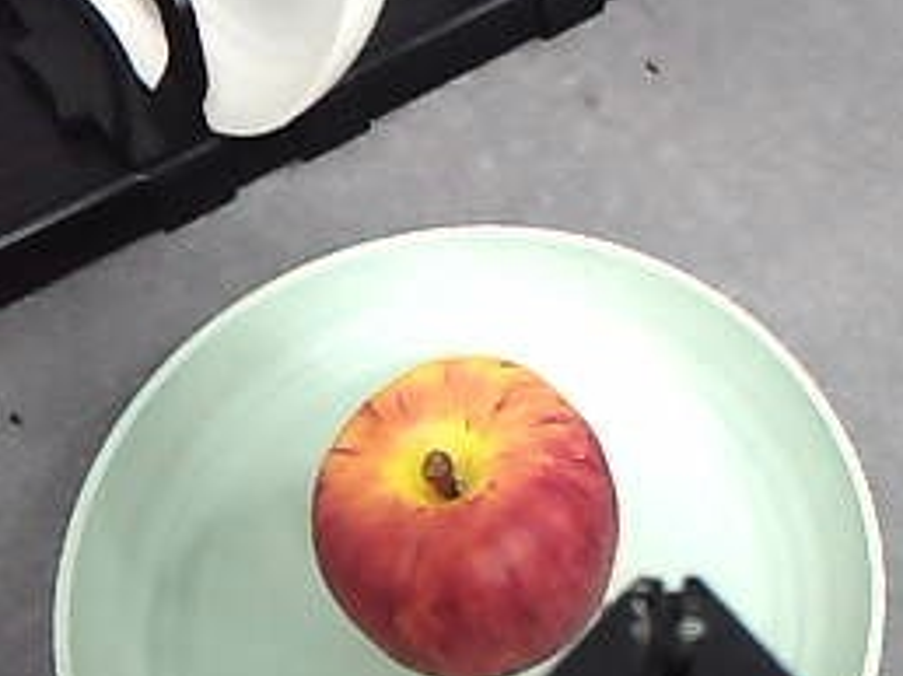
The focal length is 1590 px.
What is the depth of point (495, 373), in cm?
37.5
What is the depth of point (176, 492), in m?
0.413
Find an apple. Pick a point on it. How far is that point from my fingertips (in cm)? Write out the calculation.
Where the fingertips would meet: pixel (665, 631), depth ≈ 13.3 cm
Apple: pixel (467, 513), depth ≈ 35.5 cm
Forward = object depth − fingertip depth = 35.5 − 13.3 = 22.2 cm
Right of the fingertips ≈ -4.4 cm
Down from the fingertips ≈ 1.8 cm
Straight-line distance = √(forward² + right² + down²) = √(22.2² + (-4.4)² + 1.8²) = 22.7 cm
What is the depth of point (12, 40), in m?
0.493
